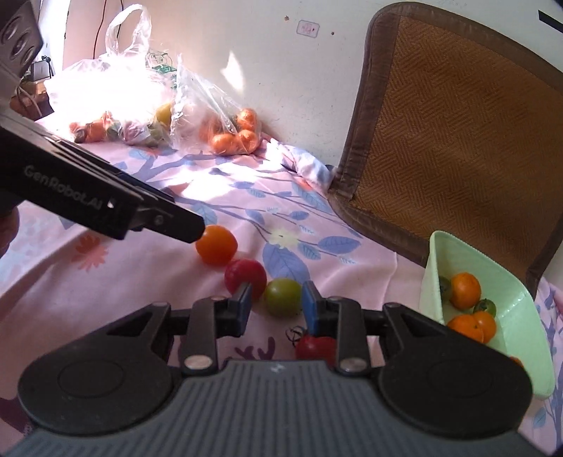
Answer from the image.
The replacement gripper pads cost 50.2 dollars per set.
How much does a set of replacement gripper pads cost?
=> A set of replacement gripper pads costs 50.2 dollars.
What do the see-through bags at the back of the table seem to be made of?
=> They seem to be made of thin plastic.
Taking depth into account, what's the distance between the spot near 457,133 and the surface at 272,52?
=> Approximately 28.7 centimeters.
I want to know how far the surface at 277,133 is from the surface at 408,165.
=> Approximately 20.6 centimeters.
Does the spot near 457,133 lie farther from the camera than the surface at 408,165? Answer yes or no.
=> No.
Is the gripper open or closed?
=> It looks partly open.
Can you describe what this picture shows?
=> A black gripper reaches over a table with a floral cloth, where small round red, orange and green fruits or vegetables lie near a green and white bowl, with plastic bags of produce behind them.
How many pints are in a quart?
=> Two pints.
